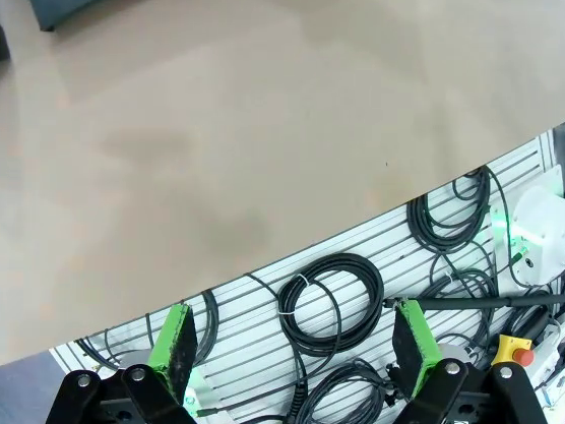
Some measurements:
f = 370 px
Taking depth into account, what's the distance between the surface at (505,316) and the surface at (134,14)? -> About 859 millimeters
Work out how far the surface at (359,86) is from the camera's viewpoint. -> About 373 millimeters
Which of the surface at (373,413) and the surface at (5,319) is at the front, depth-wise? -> The surface at (5,319)
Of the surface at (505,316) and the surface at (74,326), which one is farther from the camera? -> The surface at (505,316)
